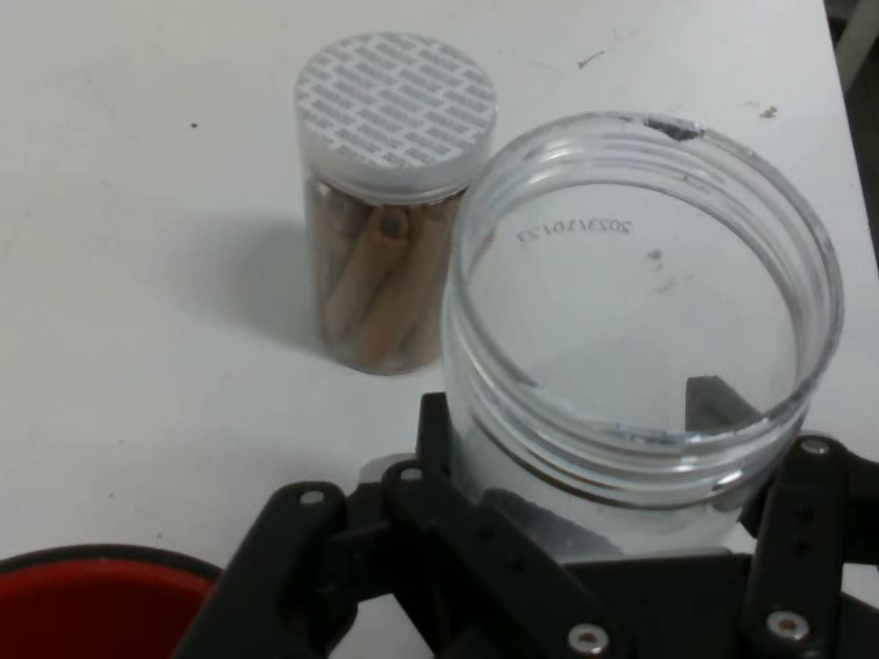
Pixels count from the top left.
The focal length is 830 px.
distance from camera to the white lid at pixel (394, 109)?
25.8 centimeters
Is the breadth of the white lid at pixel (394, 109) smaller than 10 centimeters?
Yes
